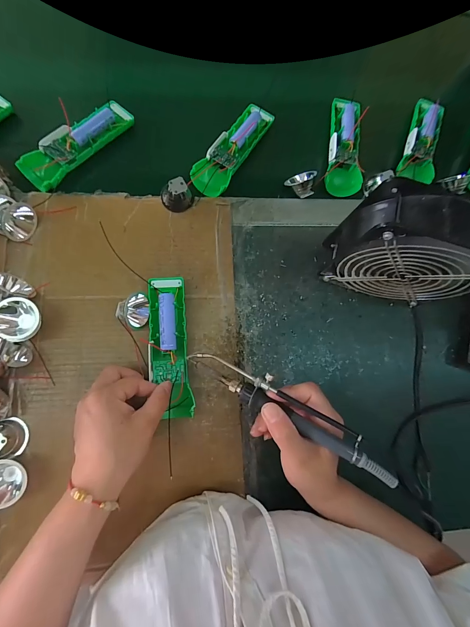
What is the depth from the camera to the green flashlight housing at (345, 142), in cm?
40.7
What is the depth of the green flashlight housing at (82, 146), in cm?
37.5
